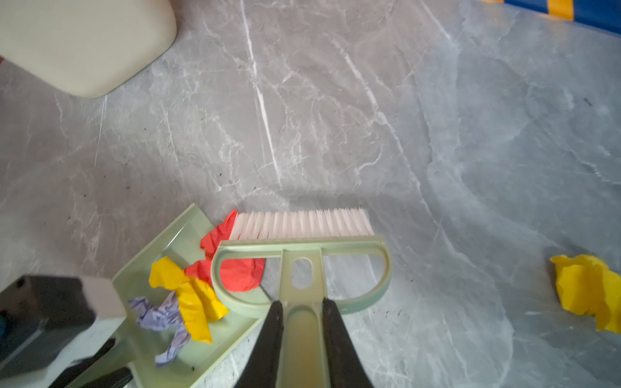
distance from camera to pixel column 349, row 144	242 mm
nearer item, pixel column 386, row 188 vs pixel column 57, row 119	Pixel column 386, row 188
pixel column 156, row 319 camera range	209 mm
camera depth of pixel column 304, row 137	250 mm
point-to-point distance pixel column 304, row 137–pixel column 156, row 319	226 mm
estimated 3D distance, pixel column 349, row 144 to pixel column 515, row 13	262 mm
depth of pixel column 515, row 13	267 mm
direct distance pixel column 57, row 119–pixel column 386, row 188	437 mm
